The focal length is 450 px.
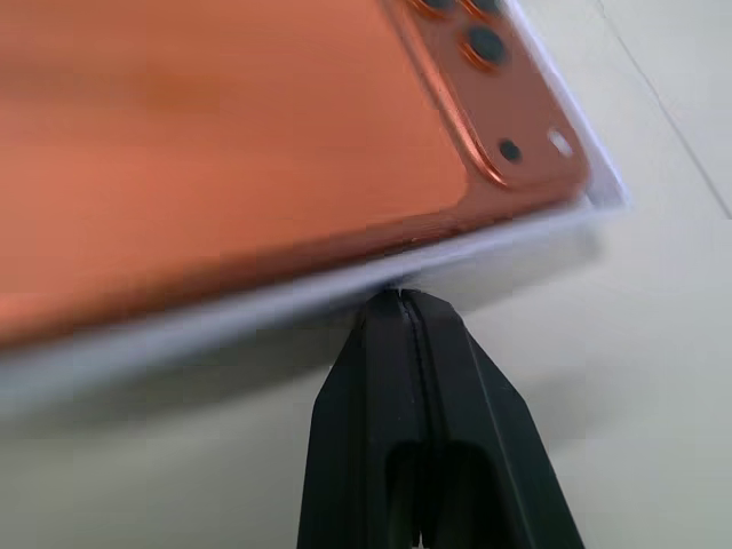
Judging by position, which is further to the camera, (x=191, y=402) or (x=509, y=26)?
(x=509, y=26)

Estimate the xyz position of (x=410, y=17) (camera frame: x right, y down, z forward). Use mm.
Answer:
(13, -65, 113)

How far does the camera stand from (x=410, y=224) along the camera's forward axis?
0.09m

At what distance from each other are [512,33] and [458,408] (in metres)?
0.11

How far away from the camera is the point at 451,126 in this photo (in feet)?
0.35

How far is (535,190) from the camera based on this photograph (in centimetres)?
10.8

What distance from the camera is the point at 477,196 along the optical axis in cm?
10.3

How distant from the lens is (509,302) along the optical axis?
11.0cm

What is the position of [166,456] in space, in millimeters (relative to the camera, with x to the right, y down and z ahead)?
(-35, 33, 81)

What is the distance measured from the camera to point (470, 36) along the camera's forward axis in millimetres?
117

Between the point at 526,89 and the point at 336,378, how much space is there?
0.09m

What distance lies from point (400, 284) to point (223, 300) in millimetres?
35

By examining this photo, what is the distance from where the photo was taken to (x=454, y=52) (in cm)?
11.3

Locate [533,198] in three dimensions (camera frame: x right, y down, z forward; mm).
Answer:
(42, -18, 108)

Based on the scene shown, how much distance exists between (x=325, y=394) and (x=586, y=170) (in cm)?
9.4

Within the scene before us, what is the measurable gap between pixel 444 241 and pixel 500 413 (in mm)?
45

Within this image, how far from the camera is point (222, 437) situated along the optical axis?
8.2cm

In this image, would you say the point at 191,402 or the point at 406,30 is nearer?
the point at 191,402

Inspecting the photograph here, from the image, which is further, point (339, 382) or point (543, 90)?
point (543, 90)

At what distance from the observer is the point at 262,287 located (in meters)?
0.08
